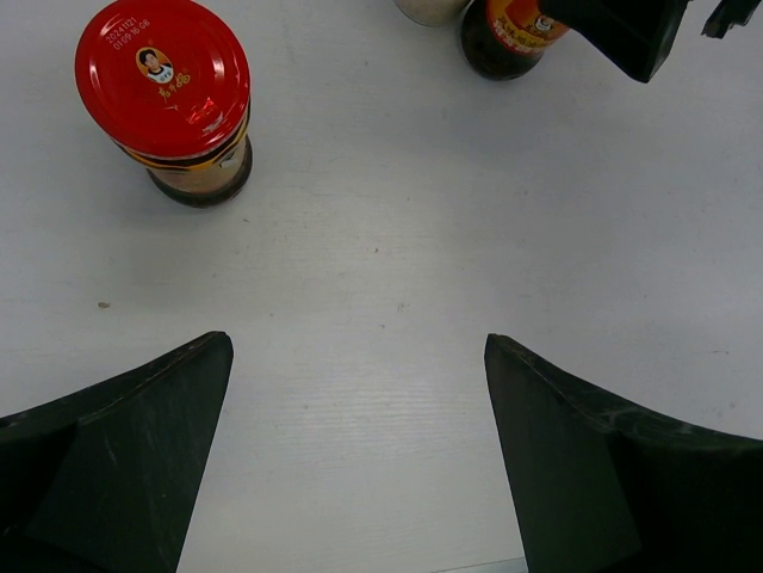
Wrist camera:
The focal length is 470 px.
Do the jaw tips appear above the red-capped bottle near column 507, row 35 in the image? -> nope
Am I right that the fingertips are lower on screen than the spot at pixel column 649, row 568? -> nope
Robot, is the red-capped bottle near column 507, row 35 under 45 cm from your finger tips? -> yep
